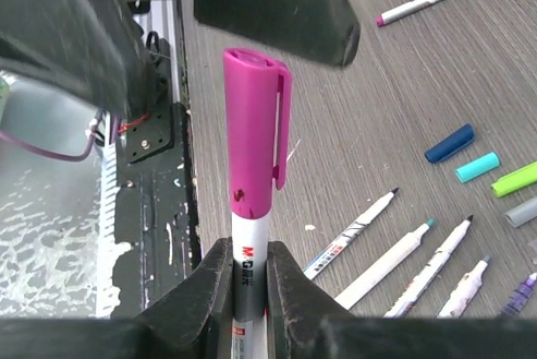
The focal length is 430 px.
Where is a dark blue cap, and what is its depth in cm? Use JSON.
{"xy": [462, 138], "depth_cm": 34.2}
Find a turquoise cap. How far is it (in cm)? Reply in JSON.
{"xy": [472, 170], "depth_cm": 32.9}
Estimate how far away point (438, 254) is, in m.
0.315
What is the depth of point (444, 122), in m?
0.365
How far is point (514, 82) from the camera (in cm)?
35.1
